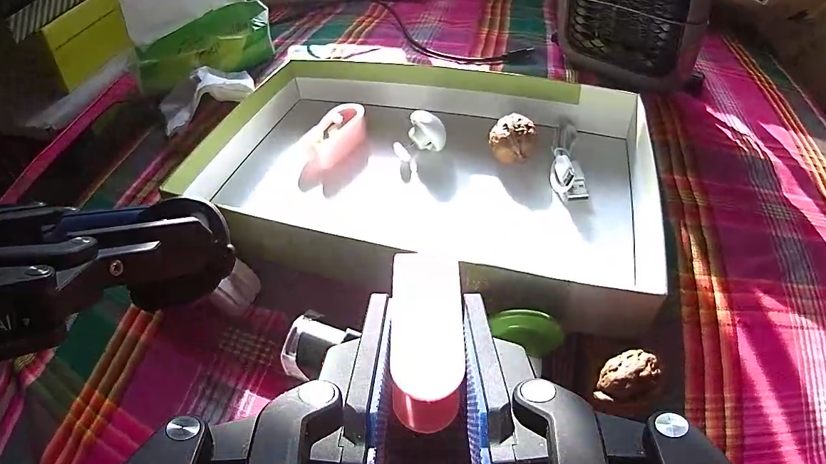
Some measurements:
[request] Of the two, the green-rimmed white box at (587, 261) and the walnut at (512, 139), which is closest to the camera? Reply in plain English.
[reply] Measured from the camera, the closer of the green-rimmed white box at (587, 261) and the walnut at (512, 139) is the green-rimmed white box.
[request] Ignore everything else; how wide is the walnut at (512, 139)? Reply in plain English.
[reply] A gripper closing on the walnut at (512, 139) needs an opening of about 2.9 centimeters.
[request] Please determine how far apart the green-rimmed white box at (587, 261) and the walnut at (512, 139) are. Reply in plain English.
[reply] The vector from the green-rimmed white box at (587, 261) to the walnut at (512, 139) has a length of 7.8 centimeters.
